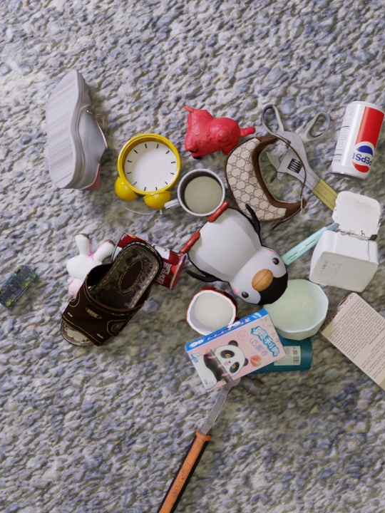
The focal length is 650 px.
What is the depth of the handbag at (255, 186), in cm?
118.4
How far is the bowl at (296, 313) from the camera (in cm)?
118.4
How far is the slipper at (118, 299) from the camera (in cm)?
115.5
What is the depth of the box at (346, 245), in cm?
117.3
